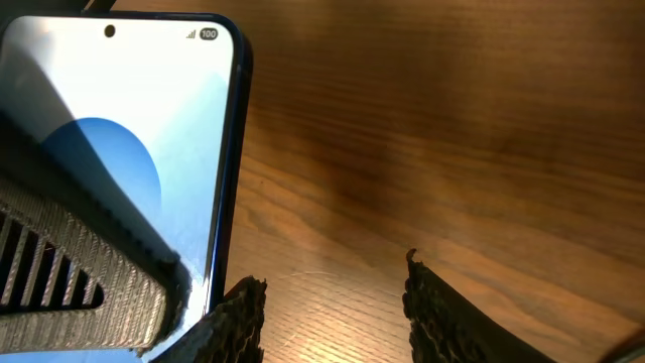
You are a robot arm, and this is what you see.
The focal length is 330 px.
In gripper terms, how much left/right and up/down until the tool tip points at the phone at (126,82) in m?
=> left 0.053 meters, then up 0.059 meters
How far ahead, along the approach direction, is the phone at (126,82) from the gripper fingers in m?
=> 0.020 meters
